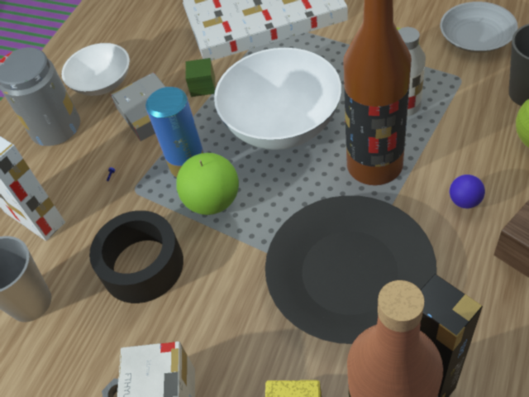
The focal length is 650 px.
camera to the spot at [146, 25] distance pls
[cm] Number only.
111.8
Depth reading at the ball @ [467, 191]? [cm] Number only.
79.0
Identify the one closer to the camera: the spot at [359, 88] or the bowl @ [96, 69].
spot at [359, 88]
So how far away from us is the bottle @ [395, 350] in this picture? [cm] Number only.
46.1
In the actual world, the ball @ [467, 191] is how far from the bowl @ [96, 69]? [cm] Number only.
62.2
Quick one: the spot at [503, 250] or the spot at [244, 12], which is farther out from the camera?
spot at [244, 12]
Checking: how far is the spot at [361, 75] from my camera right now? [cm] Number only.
71.2
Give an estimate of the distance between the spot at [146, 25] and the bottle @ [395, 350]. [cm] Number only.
82.8
